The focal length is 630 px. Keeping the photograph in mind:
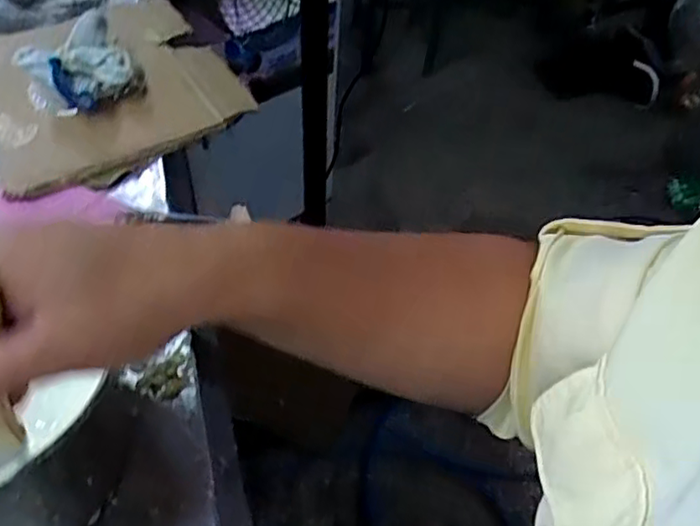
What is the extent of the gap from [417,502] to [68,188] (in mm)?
912

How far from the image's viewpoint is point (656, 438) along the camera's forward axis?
21.5 cm

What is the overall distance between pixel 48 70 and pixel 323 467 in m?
0.85

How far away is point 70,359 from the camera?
0.24 metres

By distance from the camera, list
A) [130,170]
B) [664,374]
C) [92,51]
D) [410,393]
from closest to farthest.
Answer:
[664,374], [410,393], [130,170], [92,51]

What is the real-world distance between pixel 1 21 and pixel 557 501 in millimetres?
803

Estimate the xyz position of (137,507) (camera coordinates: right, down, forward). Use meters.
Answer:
(-0.128, 0.146, 0.379)

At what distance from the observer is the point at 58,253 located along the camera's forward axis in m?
0.23

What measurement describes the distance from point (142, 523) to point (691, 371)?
12.25 inches

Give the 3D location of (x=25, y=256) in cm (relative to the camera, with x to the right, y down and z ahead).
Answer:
(-12.0, -0.3, 23.4)

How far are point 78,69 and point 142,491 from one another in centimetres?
42.3

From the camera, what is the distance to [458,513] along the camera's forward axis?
3.905 feet

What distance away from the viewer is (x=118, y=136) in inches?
23.81

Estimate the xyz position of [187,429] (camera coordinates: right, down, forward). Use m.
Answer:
(-0.103, 0.105, 0.401)

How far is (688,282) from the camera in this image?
0.22m

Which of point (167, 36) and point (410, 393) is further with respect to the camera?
point (167, 36)

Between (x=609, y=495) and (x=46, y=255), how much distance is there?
8.83 inches

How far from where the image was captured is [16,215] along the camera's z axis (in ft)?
1.70

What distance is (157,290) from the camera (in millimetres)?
245

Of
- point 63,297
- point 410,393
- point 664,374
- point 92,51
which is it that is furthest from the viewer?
point 92,51

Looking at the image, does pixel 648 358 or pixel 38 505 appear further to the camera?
pixel 38 505

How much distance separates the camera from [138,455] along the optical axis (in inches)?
15.61
